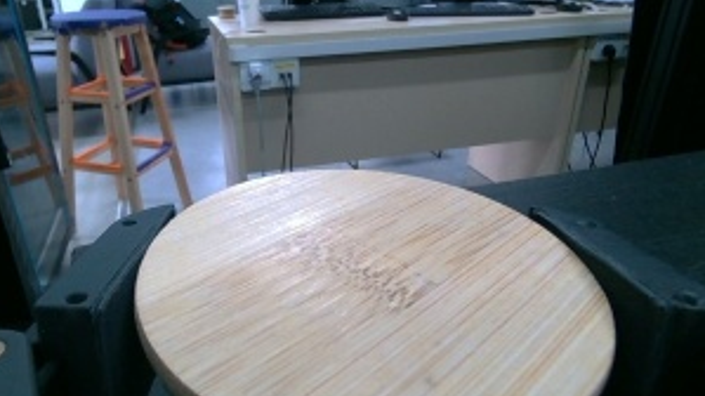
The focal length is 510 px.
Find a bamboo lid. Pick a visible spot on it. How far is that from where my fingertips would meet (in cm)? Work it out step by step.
Where the fingertips would meet: at (346, 239), depth ≈ 11.4 cm
Bamboo lid: at (371, 312), depth ≈ 7.1 cm
Forward = object depth - fingertip depth = 7.1 - 11.4 = -4.3 cm
Right of the fingertips ≈ 0.0 cm
Down from the fingertips ≈ 0.7 cm
Total distance = sqrt(forward^2 + right^2 + down^2) = sqrt((-4.3)^2 + 0.0^2 + 0.7^2) = 4.4 cm
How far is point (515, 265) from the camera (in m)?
0.081
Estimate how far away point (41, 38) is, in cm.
318.2
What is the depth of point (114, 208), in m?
2.141
